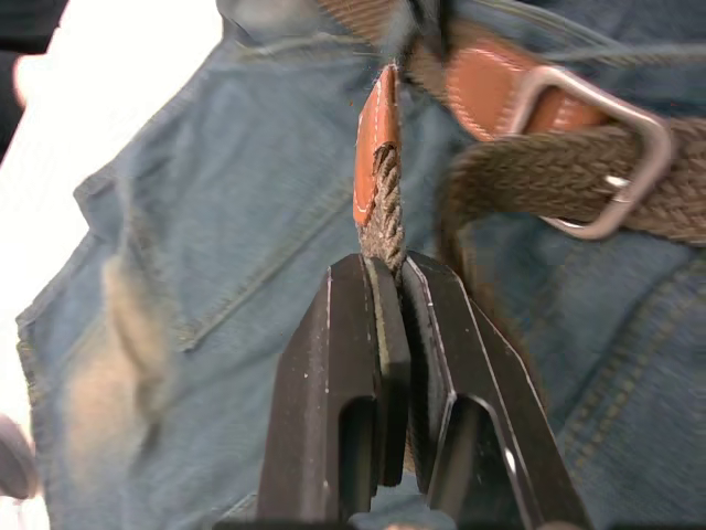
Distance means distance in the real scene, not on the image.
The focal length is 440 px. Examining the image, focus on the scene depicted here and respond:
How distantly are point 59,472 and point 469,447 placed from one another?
40.1cm

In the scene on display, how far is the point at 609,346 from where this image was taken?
12.3 centimetres

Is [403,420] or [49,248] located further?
[49,248]

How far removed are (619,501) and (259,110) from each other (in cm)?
24.3

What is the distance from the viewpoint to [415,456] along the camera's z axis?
0.231 feet

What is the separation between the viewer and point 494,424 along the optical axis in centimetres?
5.7

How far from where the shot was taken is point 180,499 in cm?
23.3

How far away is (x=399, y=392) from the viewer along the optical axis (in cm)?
6.4

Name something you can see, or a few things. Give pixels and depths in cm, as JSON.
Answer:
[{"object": "braided belt", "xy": [381, 205], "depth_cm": 9.0}]

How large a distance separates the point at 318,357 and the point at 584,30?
14.1cm

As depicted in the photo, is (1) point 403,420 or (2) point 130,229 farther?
(2) point 130,229

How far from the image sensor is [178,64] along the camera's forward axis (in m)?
0.32

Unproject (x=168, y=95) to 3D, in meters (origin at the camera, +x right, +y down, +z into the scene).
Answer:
(-0.135, -0.124, 0.319)

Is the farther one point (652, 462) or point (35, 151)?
point (35, 151)

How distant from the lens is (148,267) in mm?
292

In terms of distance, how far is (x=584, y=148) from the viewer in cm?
11.5

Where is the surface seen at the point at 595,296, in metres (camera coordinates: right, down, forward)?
(0.072, 0.010, 0.126)
